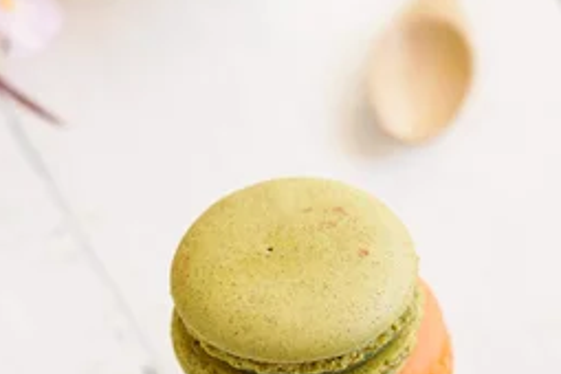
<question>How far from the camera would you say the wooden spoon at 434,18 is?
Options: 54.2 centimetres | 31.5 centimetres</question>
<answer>54.2 centimetres</answer>
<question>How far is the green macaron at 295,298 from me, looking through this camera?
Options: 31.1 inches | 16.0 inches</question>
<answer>16.0 inches</answer>
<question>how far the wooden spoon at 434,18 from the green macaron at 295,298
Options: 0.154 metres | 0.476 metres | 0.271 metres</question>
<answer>0.154 metres</answer>
